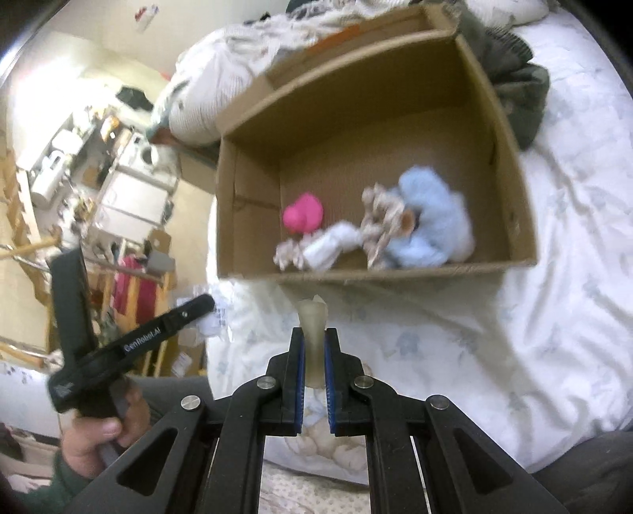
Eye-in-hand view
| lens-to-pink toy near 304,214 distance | 27 cm |
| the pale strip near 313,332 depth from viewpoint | 13 cm |
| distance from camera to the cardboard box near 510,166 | 10 cm |
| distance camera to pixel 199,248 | 157 cm |
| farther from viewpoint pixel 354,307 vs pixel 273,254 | pixel 273,254 |
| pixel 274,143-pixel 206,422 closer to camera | pixel 206,422 |
